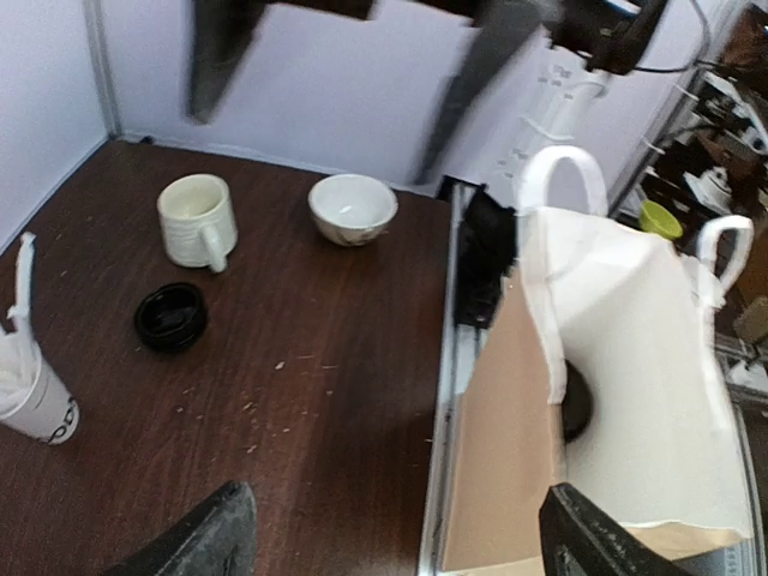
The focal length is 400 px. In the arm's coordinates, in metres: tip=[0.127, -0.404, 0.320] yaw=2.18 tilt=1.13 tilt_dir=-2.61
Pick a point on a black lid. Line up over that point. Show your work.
Black lid: at (172, 317)
Going straight down, the gripper lands at: (341, 560)
Gap right in the picture ~ -0.219 m
Gap up in the picture ~ 0.232 m
Picture right, in the arm's axes = (cos(yaw), sin(yaw)) = (cos(2.18), sin(2.18)) = (-0.572, 0.820)
Picture up, in the arm's axes = (-sin(yaw), cos(yaw)) = (-0.820, -0.572)
Move = gap right * picture right + gap up * picture up = -0.219 * (-0.572, 0.820) + 0.232 * (-0.820, -0.572) = (-0.065, -0.312) m
Goal = tip + move = (0.127, -0.404) + (-0.065, -0.312) = (0.062, -0.716) m
Distance to move = sqrt((-0.065)**2 + (-0.312)**2) = 0.319 m
Already lined up (within 0.02 m)? 0.319 >= 0.02, so no
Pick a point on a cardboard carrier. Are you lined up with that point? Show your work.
Cardboard carrier: at (598, 297)
Going straight down, the gripper lands at: (341, 560)
Gap right in the picture ~ 0.195 m
Gap up in the picture ~ 0.191 m
Picture right, in the arm's axes = (cos(yaw), sin(yaw)) = (cos(2.18), sin(2.18)) = (-0.572, 0.820)
Picture up, in the arm's axes = (-sin(yaw), cos(yaw)) = (-0.820, -0.572)
Move = gap right * picture right + gap up * picture up = 0.195 * (-0.572, 0.820) + 0.191 * (-0.820, -0.572) = (-0.268, 0.051) m
Goal = tip + move = (0.127, -0.404) + (-0.268, 0.051) = (-0.141, -0.353) m
Distance to move = sqrt((-0.268)**2 + 0.051**2) = 0.273 m
Lined up (within 0.02 m)? 0.273 >= 0.02, so no
